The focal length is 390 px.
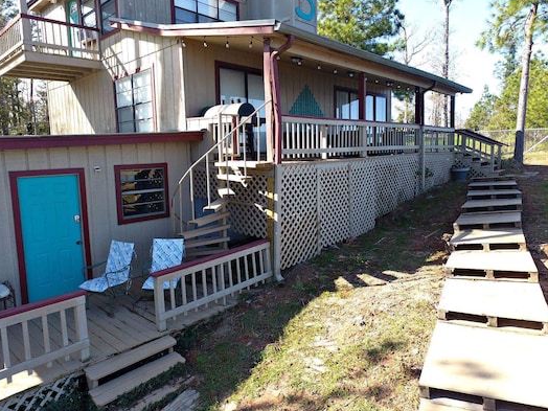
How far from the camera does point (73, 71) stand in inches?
392

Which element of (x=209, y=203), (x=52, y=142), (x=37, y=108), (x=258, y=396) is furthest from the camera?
(x=37, y=108)

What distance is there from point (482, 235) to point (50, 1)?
512 inches

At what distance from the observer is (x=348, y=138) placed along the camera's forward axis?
902cm

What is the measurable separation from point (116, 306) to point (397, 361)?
421cm

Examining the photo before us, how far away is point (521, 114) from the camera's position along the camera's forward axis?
16.6m

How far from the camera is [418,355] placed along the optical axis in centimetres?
403

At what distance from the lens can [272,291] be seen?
633 centimetres

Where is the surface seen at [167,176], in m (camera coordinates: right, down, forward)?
(-2.10, -0.58, 7.58)

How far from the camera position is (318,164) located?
7512 mm

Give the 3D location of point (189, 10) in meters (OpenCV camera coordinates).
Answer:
(-2.15, -4.96, 9.66)

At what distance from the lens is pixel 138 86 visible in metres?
8.79

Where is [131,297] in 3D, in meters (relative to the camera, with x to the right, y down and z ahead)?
(-2.37, 1.52, 6.39)

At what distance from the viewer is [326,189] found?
787 cm

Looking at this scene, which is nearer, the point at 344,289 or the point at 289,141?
the point at 344,289

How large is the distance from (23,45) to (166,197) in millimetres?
4936

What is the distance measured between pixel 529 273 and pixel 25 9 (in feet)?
34.9

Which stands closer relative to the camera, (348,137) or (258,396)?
(258,396)

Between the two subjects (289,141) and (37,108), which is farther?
(37,108)

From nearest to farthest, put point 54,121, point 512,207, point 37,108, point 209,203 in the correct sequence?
point 209,203, point 512,207, point 54,121, point 37,108

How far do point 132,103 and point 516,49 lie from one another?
1711 centimetres

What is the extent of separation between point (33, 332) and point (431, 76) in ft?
38.8

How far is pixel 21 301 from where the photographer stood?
5.83 meters
